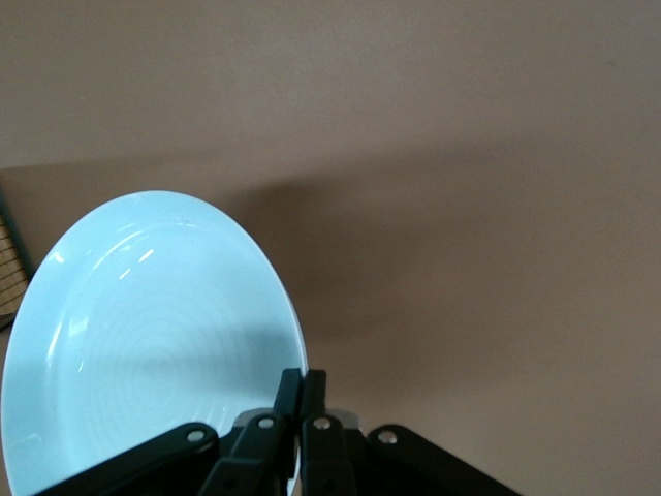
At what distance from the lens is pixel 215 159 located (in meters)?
0.41

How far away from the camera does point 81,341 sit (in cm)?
21.6

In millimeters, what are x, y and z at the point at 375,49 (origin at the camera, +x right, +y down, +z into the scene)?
(41, -193, 382)

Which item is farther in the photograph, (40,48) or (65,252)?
(40,48)

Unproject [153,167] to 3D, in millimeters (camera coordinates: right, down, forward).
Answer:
(-189, -86, 418)

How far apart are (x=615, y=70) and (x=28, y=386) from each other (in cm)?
53.6

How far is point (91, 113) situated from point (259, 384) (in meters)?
0.36

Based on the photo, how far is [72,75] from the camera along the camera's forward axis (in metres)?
0.39

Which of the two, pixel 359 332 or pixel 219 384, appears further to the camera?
pixel 359 332

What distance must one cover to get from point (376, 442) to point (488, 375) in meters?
0.45

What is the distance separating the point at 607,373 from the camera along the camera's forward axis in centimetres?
50.3

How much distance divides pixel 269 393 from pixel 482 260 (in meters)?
0.33

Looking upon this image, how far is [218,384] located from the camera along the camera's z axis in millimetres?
202

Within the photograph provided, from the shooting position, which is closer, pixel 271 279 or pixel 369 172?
pixel 271 279

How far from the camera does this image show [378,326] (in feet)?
1.57

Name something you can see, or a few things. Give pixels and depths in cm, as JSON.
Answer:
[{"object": "plate", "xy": [155, 341], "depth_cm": 20.8}]

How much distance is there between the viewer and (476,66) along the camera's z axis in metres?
0.39

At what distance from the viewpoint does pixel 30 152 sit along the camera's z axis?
41.2 centimetres
